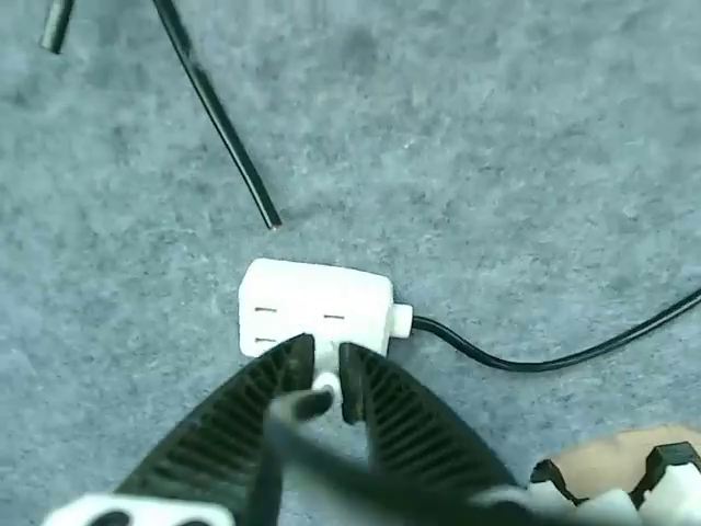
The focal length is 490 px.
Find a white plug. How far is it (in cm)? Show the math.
Location: (334, 304)
Edge pixels: (239, 309), (409, 330)
Size in the image = √((409 - 239)² + (330 - 309)²) = 171 px
Actual size ≈ 5.7 cm
Depth = focal length · actual size / size in the image = 490 · 5.7 / 171 = 16.3 cm
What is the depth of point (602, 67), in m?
0.142
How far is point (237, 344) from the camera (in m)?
0.183
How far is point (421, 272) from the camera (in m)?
0.168
